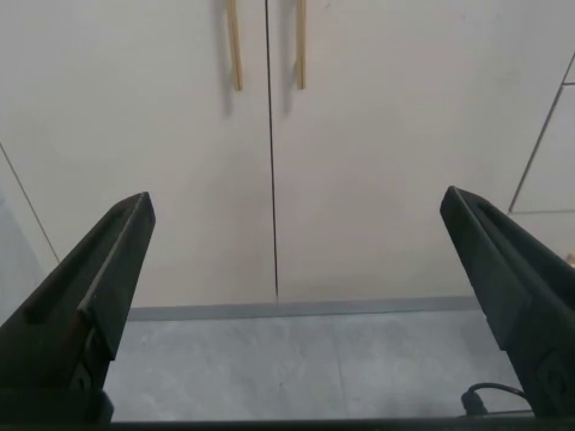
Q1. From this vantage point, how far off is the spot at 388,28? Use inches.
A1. Approximately 19.5 in.

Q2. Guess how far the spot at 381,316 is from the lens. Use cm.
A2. Approximately 90.5 cm.

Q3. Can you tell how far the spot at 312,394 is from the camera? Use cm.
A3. Approximately 76.5 cm.

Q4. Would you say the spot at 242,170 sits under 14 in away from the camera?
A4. Nope.

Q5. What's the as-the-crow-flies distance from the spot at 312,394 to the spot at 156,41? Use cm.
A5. Approximately 67.3 cm.

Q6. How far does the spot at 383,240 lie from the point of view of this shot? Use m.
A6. Approximately 0.718 m.

